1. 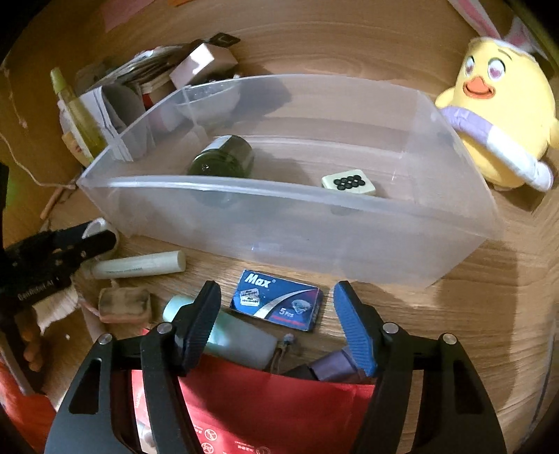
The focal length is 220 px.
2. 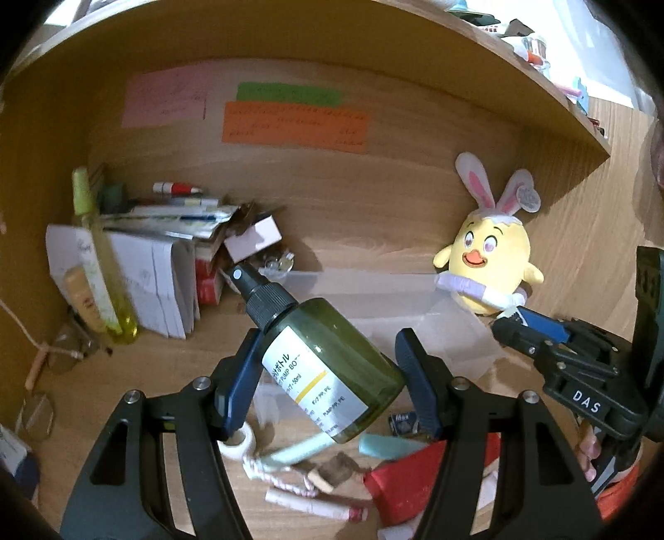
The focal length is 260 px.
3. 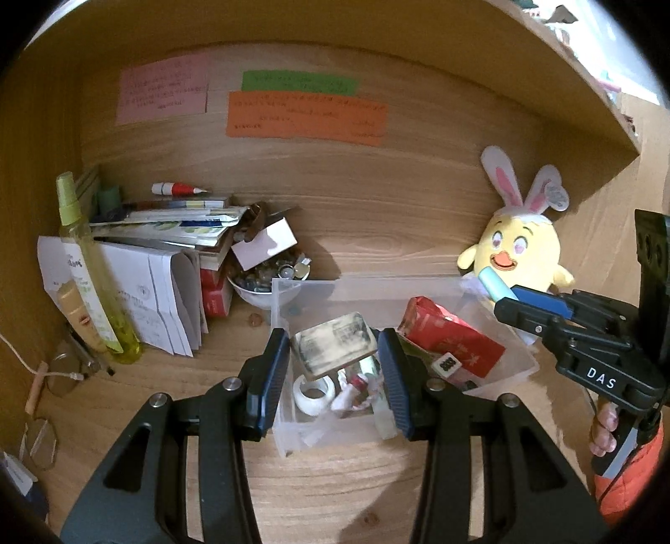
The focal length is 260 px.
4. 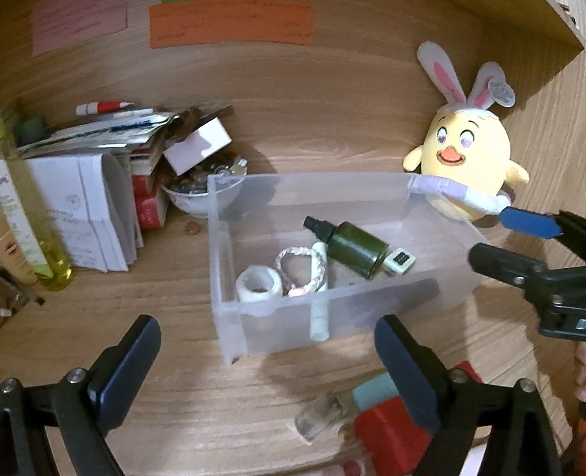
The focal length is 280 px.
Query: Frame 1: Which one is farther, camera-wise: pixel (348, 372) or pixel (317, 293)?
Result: Pixel (317, 293)
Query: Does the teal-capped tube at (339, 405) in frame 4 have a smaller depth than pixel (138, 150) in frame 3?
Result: Yes
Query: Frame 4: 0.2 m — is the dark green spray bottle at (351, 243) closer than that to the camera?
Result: No
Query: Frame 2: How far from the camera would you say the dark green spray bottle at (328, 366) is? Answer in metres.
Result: Approximately 0.084 m
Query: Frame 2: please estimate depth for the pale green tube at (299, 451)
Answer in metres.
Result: Approximately 0.177 m
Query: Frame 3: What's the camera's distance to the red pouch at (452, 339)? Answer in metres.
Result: Approximately 0.279 m
